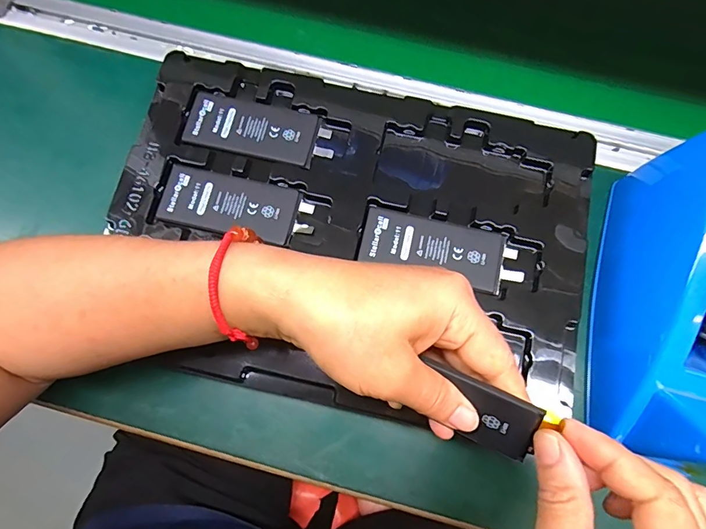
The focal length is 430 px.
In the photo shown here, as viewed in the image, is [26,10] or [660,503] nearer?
[660,503]

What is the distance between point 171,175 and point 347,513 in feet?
1.531

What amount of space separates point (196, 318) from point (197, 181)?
137 mm

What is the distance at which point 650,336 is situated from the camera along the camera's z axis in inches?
10.64

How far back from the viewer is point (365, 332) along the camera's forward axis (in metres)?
0.180

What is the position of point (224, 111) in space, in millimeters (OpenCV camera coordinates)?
(-97, -116, 325)

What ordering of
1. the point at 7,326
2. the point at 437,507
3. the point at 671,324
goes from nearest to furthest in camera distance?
the point at 7,326 → the point at 671,324 → the point at 437,507

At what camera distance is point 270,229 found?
303 mm

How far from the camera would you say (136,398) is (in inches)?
12.38

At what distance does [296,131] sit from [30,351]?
8.48 inches

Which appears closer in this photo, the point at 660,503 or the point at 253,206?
the point at 660,503

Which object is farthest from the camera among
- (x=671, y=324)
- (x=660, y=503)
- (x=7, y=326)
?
(x=671, y=324)

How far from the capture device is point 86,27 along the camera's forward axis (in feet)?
1.329

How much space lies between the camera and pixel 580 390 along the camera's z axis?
0.320 m

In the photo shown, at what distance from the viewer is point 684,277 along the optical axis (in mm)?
260

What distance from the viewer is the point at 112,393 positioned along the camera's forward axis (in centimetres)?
31.3

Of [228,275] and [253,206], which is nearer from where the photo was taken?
[228,275]

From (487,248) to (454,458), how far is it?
152mm

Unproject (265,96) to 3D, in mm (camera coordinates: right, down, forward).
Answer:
(-67, -128, 327)

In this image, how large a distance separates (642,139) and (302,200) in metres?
0.300

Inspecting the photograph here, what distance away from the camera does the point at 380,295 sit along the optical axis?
0.609ft

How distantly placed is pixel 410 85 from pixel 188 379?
1.018 ft

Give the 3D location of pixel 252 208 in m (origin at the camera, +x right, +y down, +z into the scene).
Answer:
(-0.072, -0.040, 0.306)
